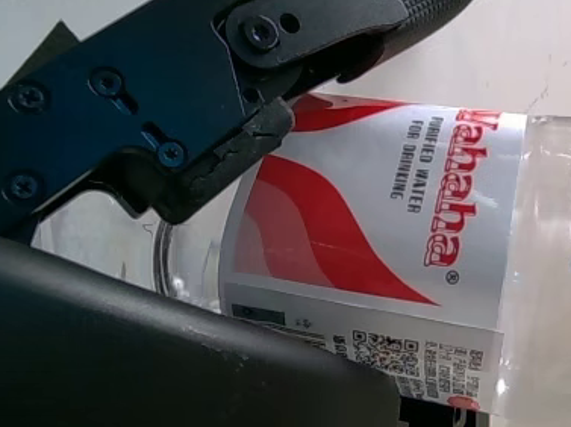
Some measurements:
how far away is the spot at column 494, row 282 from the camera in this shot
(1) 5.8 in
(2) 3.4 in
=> (2) 3.4 in
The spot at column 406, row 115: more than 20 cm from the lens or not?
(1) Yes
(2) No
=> (2) No
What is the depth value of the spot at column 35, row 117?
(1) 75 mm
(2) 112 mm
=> (1) 75 mm
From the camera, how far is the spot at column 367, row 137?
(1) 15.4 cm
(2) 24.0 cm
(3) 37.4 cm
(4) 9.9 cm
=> (4) 9.9 cm
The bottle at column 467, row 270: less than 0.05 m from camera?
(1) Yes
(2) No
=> (2) No
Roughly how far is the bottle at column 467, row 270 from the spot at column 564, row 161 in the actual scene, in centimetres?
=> 2.4 cm
